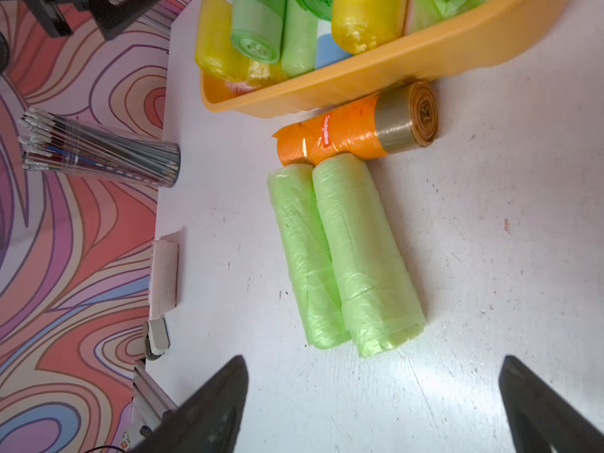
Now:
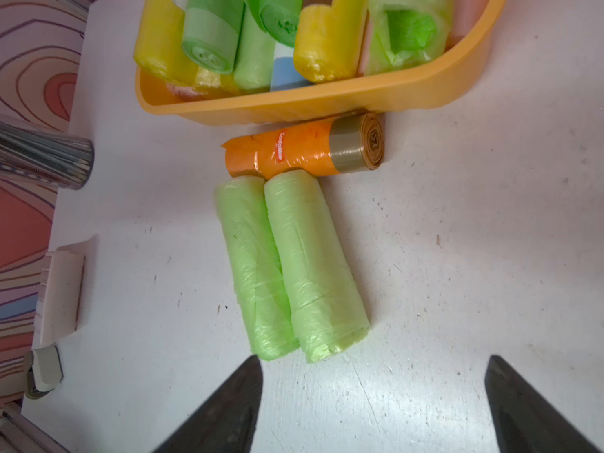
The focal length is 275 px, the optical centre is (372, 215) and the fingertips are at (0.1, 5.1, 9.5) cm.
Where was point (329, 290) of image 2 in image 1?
[379, 281]
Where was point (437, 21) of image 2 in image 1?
out of view
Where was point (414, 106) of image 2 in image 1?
[474, 65]
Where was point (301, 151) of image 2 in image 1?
[346, 133]
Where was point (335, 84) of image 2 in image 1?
[376, 50]
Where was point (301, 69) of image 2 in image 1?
[341, 41]
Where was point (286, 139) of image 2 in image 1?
[332, 122]
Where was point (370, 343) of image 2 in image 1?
[427, 340]
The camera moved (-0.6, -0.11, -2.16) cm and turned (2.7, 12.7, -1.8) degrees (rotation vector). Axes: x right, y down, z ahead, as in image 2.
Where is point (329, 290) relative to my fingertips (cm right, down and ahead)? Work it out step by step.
In image 1: (379, 281)
Lens distortion: small
Without the rotation = (379, 281) rotated by (-2.7, -12.7, 1.8) degrees = (315, 296)
Parallax in x = 315 − 329 = -14 px
Pixels from centre = 315 − 372 = -57 px
Depth = (focal length × move right − pixels from centre × move ahead) ÷ parallax = (275 × (-0.6) − (-57) × (-2.16)) ÷ (-14) = (-165 − 123.12) ÷ (-14) = -288.12 ÷ (-14) = 20.6 cm
Right of the camera ≈ -3.2 cm
Down from the camera ≈ 5.2 cm
From the fingertips = (right, down, depth) − fingertips = (-3.2, 5.2, 20.6) − (0.1, 5.1, 9.5) = (-3.3, 0.1, 11.1) cm
Between the fingers? no
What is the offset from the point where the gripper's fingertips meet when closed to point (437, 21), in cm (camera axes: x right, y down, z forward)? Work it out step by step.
In image 1: out of view, so can't triangulate
Depth by eye ≈ 14.8 cm
Right of the camera ≈ 3.5 cm
Down from the camera ≈ -9.8 cm
From the fingertips = (right, down, depth) − fingertips = (3.5, -9.8, 14.8) − (0.1, 5.1, 9.5) = (3.4, -14.9, 5.3) cm
Between the fingers? no
